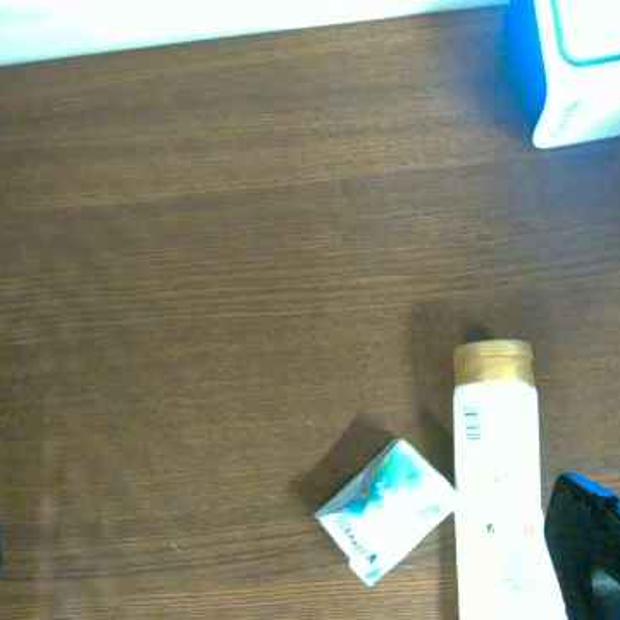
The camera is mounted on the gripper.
**Question:** Any idea how wide the small green tissue packet seen at column 395, row 502 is (cm)? Leave out the unit.
**Answer:** 5.2

**Question:** What's the overall length of the small green tissue packet seen at column 395, row 502 (cm)? Leave out the unit.
**Answer:** 7.3

